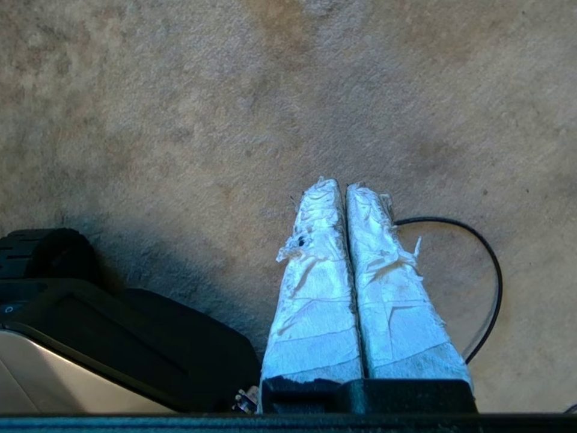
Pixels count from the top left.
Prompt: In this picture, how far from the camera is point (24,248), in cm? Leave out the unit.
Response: 42.6

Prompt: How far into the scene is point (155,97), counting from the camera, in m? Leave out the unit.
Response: 0.461

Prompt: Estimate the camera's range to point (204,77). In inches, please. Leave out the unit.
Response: 17.7

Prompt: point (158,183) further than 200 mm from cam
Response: yes

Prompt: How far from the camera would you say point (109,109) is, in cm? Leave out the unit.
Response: 46.9

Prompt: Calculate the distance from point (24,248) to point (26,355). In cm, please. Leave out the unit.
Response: 18.3

